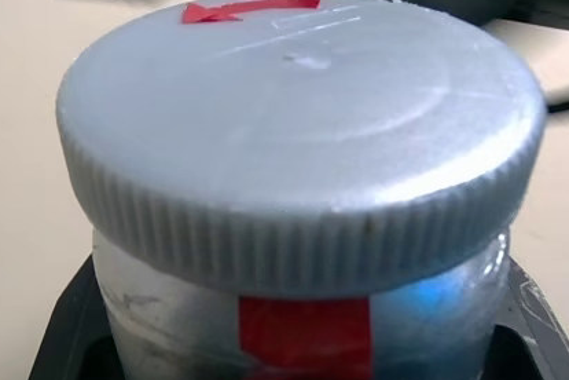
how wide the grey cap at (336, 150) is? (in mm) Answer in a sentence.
The true width of the grey cap at (336, 150) is 55 mm.
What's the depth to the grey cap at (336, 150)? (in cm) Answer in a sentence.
In camera coordinates, the grey cap at (336, 150) has a depth of 5.9 cm.
